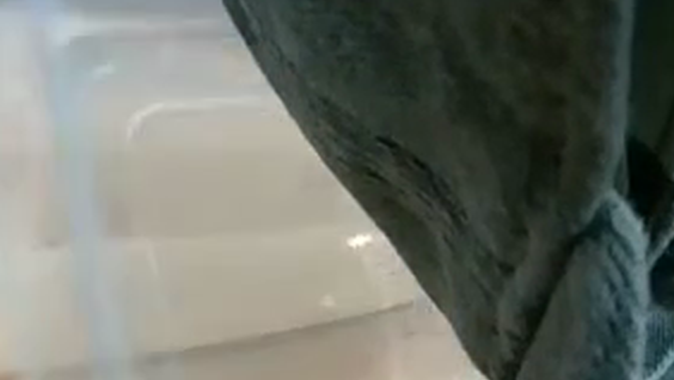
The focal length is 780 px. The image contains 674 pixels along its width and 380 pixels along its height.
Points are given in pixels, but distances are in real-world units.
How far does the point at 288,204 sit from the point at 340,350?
55mm

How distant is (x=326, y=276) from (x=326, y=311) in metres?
0.01

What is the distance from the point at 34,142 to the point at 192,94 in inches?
2.00

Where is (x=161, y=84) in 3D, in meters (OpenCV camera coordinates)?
(-0.056, -0.033, 0.272)

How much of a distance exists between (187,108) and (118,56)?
0.03m

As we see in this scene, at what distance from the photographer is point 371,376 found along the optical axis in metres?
0.28

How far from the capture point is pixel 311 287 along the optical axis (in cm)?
27.9

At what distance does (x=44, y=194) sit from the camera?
0.25 meters

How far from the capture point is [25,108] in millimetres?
257

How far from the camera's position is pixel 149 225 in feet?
0.87

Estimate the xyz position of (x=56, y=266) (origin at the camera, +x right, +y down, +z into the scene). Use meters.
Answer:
(-0.085, 0.024, 0.253)

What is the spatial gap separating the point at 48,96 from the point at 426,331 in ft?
0.49

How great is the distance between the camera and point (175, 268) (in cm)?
26.4

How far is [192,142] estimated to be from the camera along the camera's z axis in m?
0.27

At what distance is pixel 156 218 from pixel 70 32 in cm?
6.3

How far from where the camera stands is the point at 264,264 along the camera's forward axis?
275 mm

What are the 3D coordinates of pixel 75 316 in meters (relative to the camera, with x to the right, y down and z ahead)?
(-0.080, 0.040, 0.252)

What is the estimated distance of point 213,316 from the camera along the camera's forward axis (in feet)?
0.87
